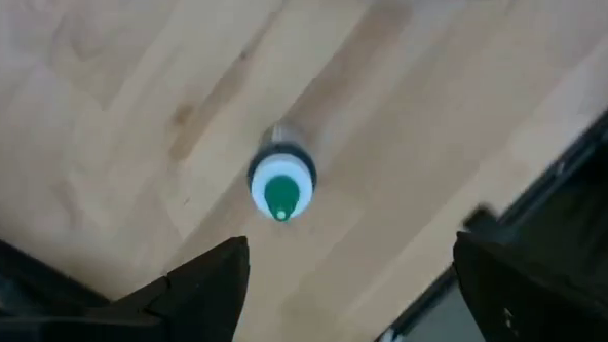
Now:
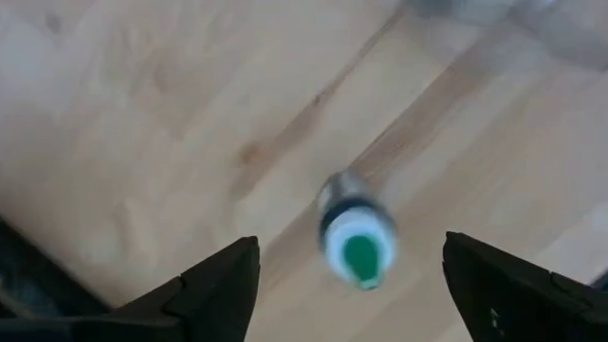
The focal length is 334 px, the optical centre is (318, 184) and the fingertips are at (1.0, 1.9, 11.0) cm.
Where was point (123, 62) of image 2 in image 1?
[34, 32]
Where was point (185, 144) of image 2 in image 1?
[115, 112]
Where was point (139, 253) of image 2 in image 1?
[90, 225]
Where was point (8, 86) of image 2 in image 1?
out of view
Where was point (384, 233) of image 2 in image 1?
[304, 173]
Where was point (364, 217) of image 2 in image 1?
[285, 160]
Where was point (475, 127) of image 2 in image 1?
[396, 72]
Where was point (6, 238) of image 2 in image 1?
out of view
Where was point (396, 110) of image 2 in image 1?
[322, 59]
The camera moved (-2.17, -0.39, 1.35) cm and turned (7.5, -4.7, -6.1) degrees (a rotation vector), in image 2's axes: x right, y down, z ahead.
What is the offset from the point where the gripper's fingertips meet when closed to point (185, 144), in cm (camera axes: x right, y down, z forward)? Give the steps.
In image 1: (115, 112)
Lens distortion: small
With the camera's turn undone = (115, 112) rotated by (-7.5, 4.7, 6.1) degrees = (161, 141)
Parallax in x = 161 - 185 = -24 px
Pixels from centre = 161 - 318 = -157 px
Depth = (focal length × move right - pixels from centre × move ahead) / parallax = (334 × (-2.17) - (-157) × 1.35) / (-24) = (-724.78 - (-211.95)) / (-24) = -512.83 / (-24) = 21.4 cm
Right of the camera = (x - centre x) × depth / focal length = (185 - 318) × 21.4 / 334 = -8.5 cm
Down from the camera = (y - centre y) × depth / focal length = (144 - 184) × 21.4 / 334 = -2.6 cm
From the fingertips = (right, down, depth) - fingertips = (-8.5, -2.6, 21.4) - (1.0, 1.9, 11.0) = (-9.5, -4.5, 10.4) cm
If I closed now, would that point be between the fingertips? no
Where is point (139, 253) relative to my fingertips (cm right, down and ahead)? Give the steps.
In image 1: (90, 225)
Lens distortion: small
With the camera's turn undone = (90, 225) rotated by (-7.5, 4.7, 6.1) degrees = (119, 244)
Parallax in x = 119 - 139 = -20 px
Pixels from centre = 119 - 318 = -199 px
Depth = (focal length × move right - pixels from centre × move ahead) / parallax = (334 × (-2.17) - (-199) × 1.35) / (-20) = (-724.78 - (-268.65)) / (-20) = -456.13 / (-20) = 22.8 cm
Right of the camera ≈ -12.4 cm
Down from the camera ≈ 4.8 cm
From the fingertips = (right, down, depth) - fingertips = (-12.4, 4.8, 22.8) - (1.0, 1.9, 11.0) = (-13.4, 2.9, 11.8) cm
If I closed now, would that point be between the fingertips? no
